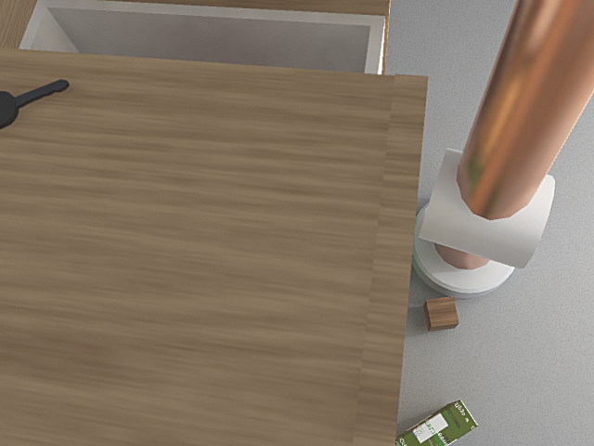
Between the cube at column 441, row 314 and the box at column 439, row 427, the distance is 13.7 cm.
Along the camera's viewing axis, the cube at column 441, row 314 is 64.6 cm out.
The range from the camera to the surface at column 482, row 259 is 62.4 cm.
